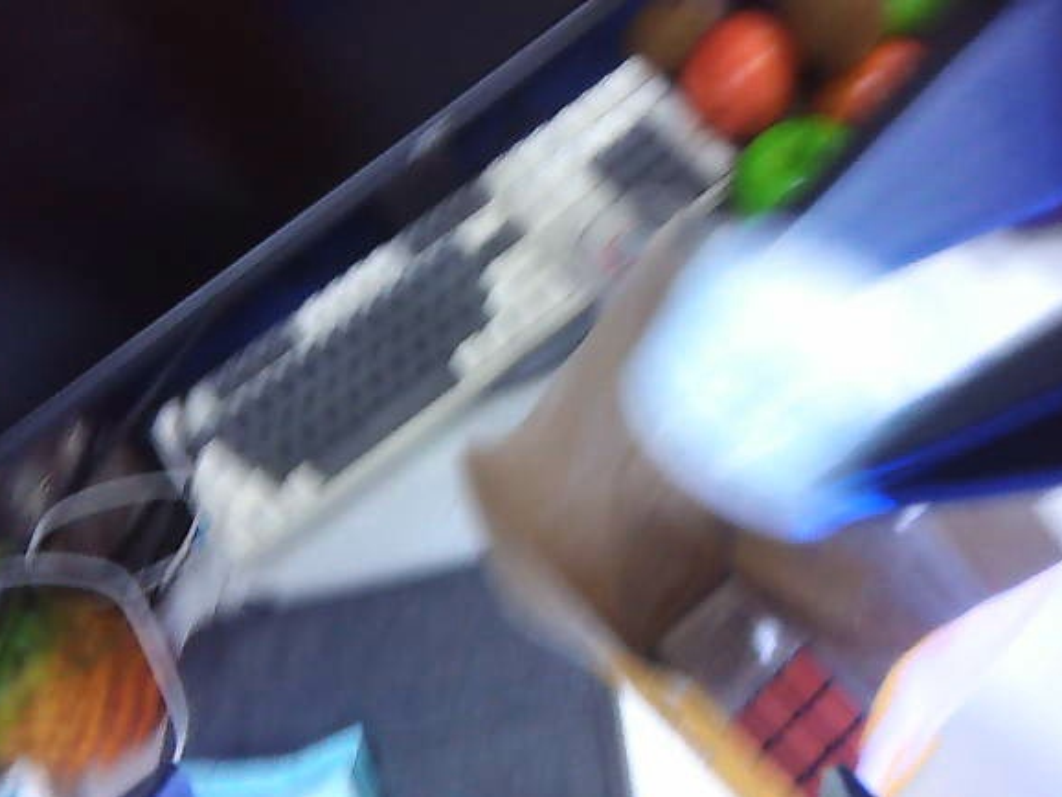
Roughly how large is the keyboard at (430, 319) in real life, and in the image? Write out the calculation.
Actual size ~ 44.0 cm
Edge pixels: (193, 496), (698, 121)
Size in pixels = sqrt((698 - 193)**2 + (496 - 121)**2) = 629 px
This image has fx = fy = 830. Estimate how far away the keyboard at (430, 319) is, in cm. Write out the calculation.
Distance from the camera = focal length * actual size / size in pixels = 830 * 44.0 / 629 = 58.1 cm
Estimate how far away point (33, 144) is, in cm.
35.7
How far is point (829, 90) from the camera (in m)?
0.56
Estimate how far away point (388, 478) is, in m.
0.59
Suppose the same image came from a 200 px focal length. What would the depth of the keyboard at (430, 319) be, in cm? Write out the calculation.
Distance from the camera = focal length * actual size / size in pixels = 200 * 44.0 / 629 = 14.0 cm
